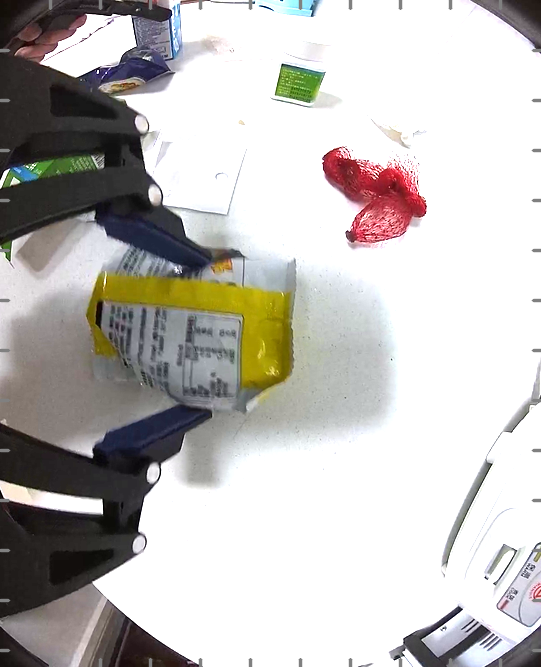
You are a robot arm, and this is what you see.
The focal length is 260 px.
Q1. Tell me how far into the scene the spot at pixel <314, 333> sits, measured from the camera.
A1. Roughly 13.7cm.

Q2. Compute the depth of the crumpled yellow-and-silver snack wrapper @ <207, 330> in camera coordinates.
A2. Roughly 10.4cm.

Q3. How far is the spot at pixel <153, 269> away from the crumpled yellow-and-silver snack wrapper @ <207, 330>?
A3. Roughly 4.0cm.

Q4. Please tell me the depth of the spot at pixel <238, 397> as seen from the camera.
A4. Roughly 10.6cm.

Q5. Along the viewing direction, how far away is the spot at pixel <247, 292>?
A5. Roughly 11.0cm.

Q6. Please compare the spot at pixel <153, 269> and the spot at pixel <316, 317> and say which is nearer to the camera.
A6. The spot at pixel <153, 269>.

